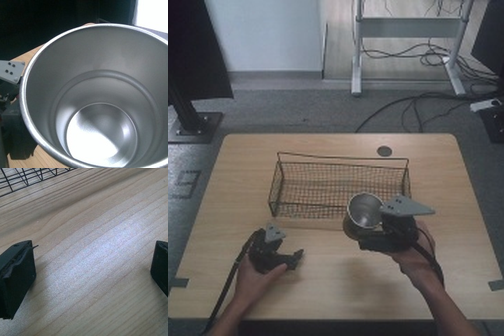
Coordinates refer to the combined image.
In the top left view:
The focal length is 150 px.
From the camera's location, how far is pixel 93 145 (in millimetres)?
112

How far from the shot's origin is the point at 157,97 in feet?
0.31

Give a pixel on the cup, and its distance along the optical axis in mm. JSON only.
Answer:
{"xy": [110, 94], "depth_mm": 133}

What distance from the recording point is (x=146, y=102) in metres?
0.11

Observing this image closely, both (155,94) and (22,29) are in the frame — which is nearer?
(155,94)

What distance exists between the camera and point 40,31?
1.30m

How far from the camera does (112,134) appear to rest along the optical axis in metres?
0.12

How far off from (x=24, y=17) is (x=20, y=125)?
4.236ft

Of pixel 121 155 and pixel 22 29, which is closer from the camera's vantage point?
pixel 121 155

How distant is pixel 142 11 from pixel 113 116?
2125 millimetres

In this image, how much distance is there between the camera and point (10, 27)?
1136mm

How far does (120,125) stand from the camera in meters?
0.12

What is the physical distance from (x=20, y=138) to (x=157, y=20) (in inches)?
83.40

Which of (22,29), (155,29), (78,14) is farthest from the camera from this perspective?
(155,29)

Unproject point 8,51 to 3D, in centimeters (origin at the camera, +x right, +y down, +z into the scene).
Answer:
(-58.4, -25.1, 119.5)

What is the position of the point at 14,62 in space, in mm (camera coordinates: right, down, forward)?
(-114, -35, 255)

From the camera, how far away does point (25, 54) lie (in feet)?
1.75

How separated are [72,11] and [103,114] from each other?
149.1 cm
